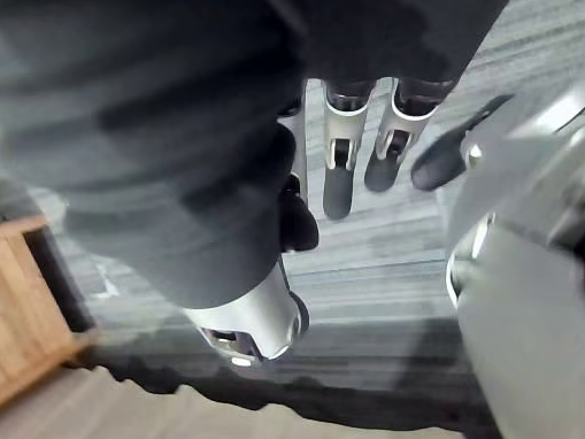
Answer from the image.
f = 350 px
(1) What's the distance from my viewpoint to the surface at (35,209)?
Solution: 40.4 inches.
(2) Camera distance of the surface at (1,198)?
Solution: 42.6 inches.
(3) which one closer to camera, the surface at (531,160) or the surface at (369,229)?
Solution: The surface at (531,160).
(4) Could you work out the distance between the surface at (369,229) and the surface at (35,209)?
Solution: 37.9 inches.
(5) how far between the surface at (531,160) and the surface at (417,197)
Solution: 14.5 inches.
(6) Give me the depth of the surface at (417,197).
Solution: 23.9 inches.
(7) distance from camera to the surface at (170,340)?
Solution: 39.4 inches.
(8) Depth of the surface at (58,359) from the viewer?
Solution: 37.9 inches.
